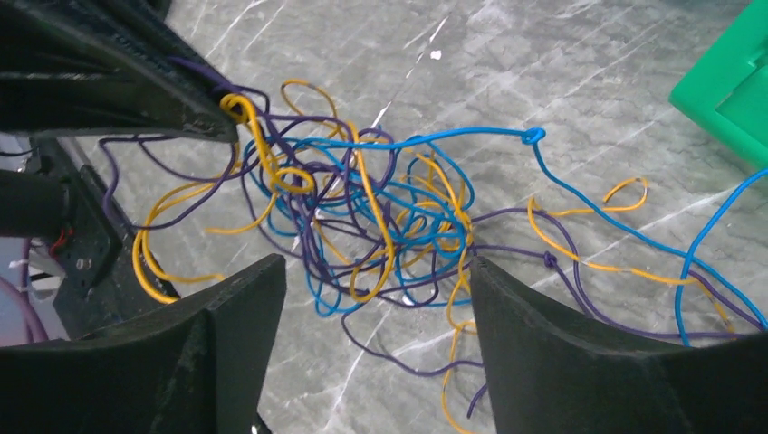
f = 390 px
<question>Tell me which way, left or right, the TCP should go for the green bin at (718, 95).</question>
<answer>Right.</answer>
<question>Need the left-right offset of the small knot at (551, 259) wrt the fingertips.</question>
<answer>About 8.3 centimeters right, I think.</answer>
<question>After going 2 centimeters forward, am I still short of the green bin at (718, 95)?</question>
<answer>Yes.</answer>
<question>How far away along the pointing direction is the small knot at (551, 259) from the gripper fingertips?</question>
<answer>About 2.4 centimeters along the axis.</answer>
